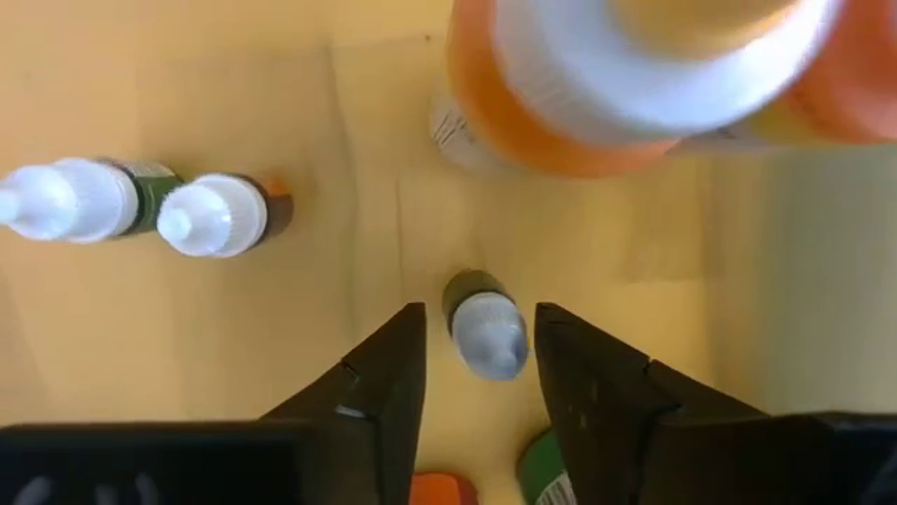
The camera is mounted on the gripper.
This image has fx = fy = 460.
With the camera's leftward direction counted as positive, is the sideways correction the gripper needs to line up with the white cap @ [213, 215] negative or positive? positive
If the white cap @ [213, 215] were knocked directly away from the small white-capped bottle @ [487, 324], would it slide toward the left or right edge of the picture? left
